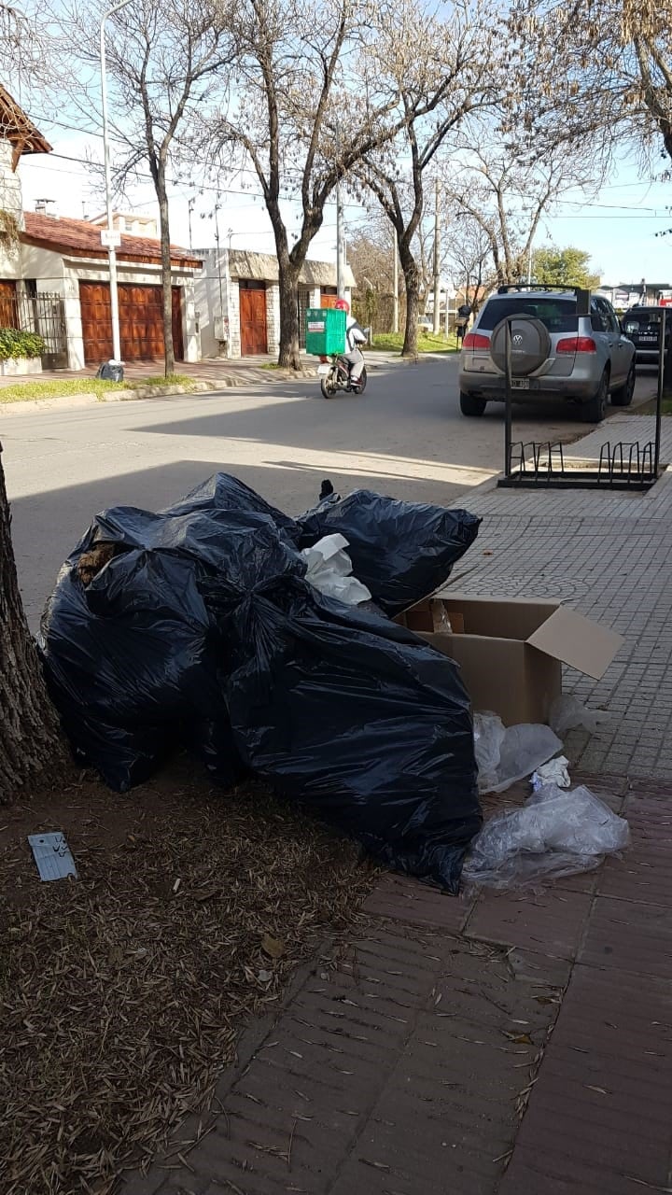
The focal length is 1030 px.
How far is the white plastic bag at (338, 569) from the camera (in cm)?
348.0
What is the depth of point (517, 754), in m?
3.61
